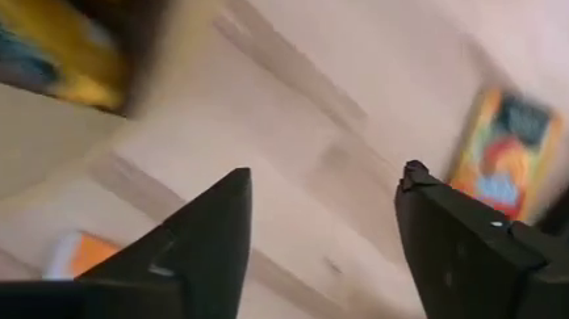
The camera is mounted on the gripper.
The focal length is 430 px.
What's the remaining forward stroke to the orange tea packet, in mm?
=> 162 millimetres
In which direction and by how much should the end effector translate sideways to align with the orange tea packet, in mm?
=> 133 millimetres right
